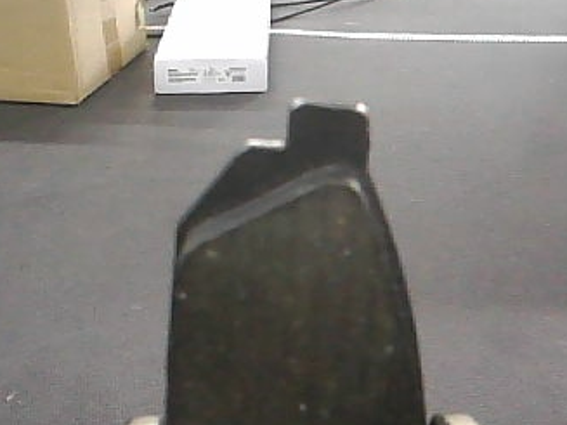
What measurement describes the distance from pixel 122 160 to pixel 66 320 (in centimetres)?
29.7

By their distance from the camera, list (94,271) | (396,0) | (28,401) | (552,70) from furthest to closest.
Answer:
(396,0) > (552,70) > (94,271) > (28,401)

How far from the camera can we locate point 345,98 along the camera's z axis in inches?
41.27

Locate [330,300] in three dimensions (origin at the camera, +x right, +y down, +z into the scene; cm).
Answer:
(0.6, 1.2, 11.6)

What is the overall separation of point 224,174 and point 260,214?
0.039 ft

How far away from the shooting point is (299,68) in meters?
1.16

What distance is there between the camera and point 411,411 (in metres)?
0.12

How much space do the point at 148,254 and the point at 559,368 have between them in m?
0.34

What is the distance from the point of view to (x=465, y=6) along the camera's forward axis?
1.44m

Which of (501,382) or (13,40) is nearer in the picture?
(501,382)

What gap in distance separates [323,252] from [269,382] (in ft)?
0.06

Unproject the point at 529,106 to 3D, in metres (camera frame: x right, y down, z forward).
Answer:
(0.288, -0.123, 1.006)

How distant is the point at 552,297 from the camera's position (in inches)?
25.13

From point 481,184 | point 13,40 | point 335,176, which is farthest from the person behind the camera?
point 13,40

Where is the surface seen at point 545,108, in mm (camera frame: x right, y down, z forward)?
(304, -121, 999)

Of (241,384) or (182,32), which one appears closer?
(241,384)

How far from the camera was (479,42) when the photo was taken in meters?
1.25

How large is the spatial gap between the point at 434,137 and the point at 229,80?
0.28 m

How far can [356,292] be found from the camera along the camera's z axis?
0.379 feet

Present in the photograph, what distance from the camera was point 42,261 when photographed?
704mm

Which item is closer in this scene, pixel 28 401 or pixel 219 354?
pixel 219 354

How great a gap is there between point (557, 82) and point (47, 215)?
65.2 cm

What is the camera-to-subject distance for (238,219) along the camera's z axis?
0.12 meters
